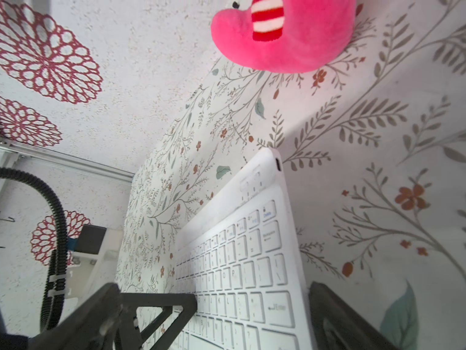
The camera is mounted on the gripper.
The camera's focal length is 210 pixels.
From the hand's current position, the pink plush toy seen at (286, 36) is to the right.
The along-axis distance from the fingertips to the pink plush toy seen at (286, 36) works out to 11.4 cm.
